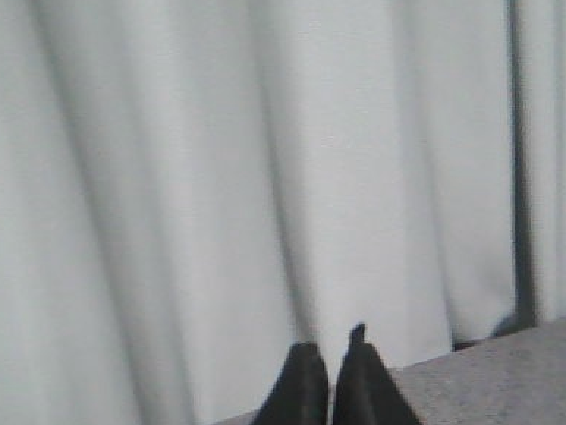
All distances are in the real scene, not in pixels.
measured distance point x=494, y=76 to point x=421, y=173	110 mm.
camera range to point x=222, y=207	530 mm.
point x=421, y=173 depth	573 mm.
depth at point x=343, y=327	612 mm.
